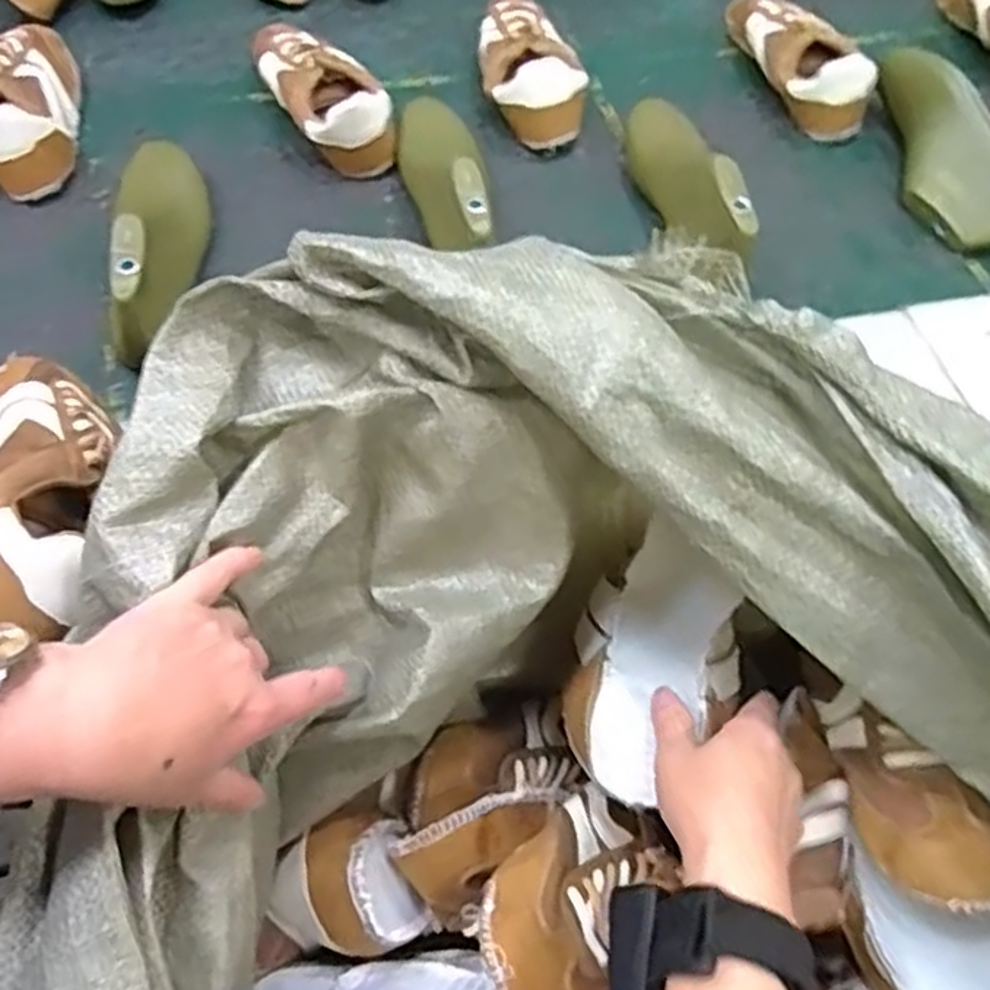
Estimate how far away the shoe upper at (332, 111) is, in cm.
87.6
